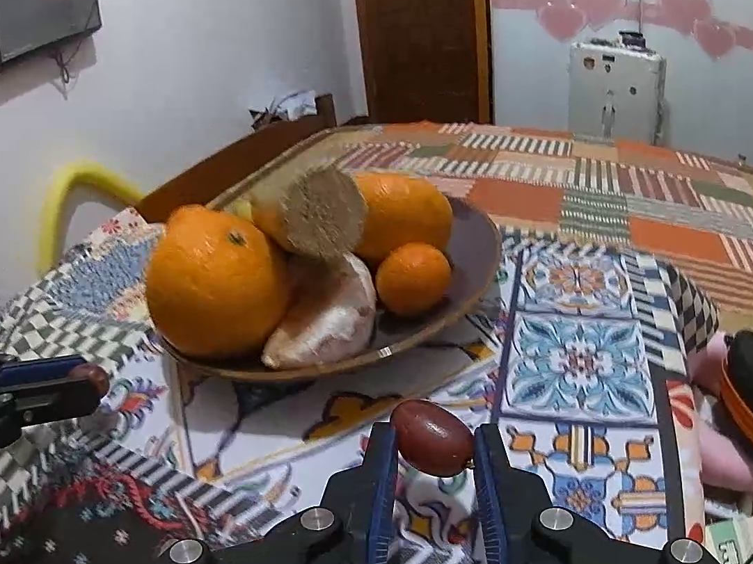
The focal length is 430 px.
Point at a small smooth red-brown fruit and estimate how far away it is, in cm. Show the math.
Position in the image: (433, 439)
Edge pixels: (411, 465), (447, 411)
Apparent span = √((447 − 411)² + (465 − 411)²) = 65 px
Physical span ≈ 1.9 cm
Distance = focal length × physical span ÷ apparent span = 430 × 1.9 ÷ 65 = 12.6 cm
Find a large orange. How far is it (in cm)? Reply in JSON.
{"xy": [216, 279], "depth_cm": 14.8}
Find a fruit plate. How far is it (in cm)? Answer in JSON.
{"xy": [475, 238], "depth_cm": 23.1}
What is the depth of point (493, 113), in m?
1.918
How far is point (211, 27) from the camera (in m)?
1.308
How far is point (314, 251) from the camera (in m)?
0.153
